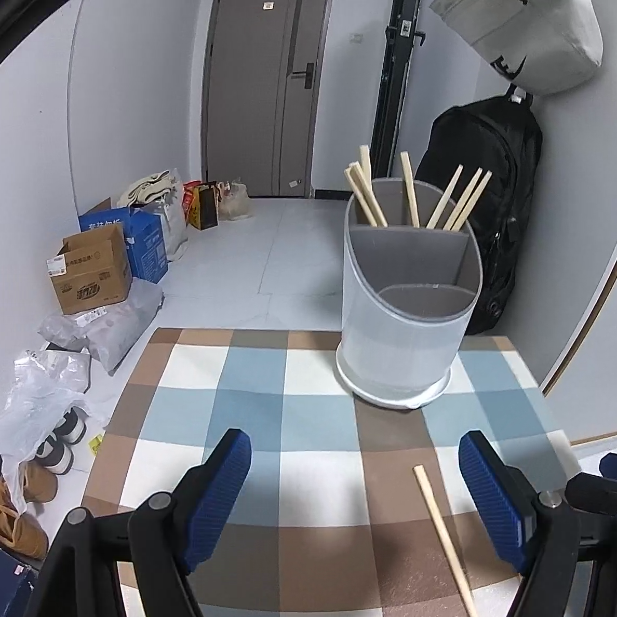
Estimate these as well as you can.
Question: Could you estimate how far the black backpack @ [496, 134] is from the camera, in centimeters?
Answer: 33.6 centimeters

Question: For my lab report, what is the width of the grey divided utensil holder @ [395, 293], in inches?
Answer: 4.2 inches

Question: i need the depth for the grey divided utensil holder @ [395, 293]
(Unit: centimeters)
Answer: 22.7 centimeters

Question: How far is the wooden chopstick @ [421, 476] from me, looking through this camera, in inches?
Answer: 9.2 inches

